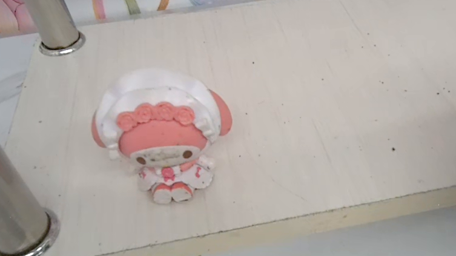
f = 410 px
(1) How long is the whitish round-headed figurine at x=160, y=117 in reality, in millimeters? No need to be exact. Just the number.
Solution: 63
(2) Planning a pinch grasp on the whitish round-headed figurine at x=160, y=117: how wide is it, in millimeters? No need to be exact. Just the number.
Solution: 44
